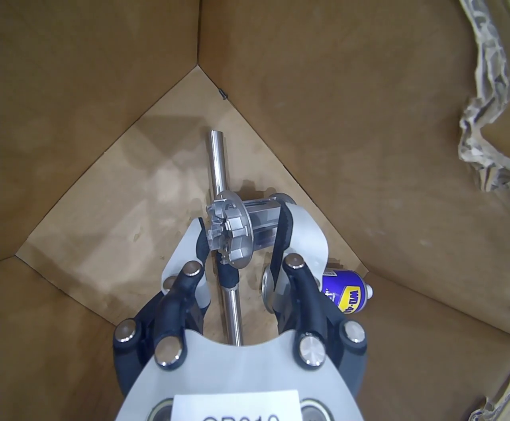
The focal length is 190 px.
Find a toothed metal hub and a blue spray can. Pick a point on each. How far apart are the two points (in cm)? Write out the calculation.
Toothed metal hub: at (232, 234), depth: about 11.4 cm
Blue spray can: at (344, 289), depth: about 17.5 cm
Gap across the image: about 11.2 cm
Depth gap = 17.5 - 11.4 = 6.1 cm
Total distance = sqrt(gap across the image^2 + depth gap^2) = sqrt(11.2^2 + 6.1^2) = 12.8 cm
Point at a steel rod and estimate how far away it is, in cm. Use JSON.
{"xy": [218, 158], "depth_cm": 15.9}
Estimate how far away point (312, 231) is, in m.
0.098
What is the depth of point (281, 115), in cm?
13.1
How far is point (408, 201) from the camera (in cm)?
10.6
